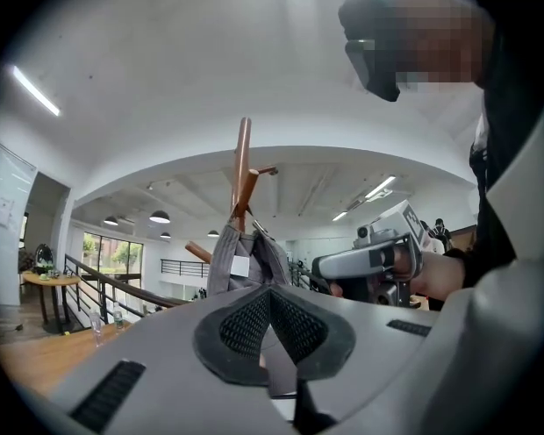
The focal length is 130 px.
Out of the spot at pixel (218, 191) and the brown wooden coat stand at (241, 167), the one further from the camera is the spot at pixel (218, 191).
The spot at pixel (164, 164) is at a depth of 1048 mm.
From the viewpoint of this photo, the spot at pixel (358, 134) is 1093 mm away.
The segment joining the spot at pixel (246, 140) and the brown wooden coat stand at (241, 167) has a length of 90 mm.
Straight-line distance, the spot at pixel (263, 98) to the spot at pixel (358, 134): 1107 mm.
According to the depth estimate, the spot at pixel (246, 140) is 323 mm from the camera.
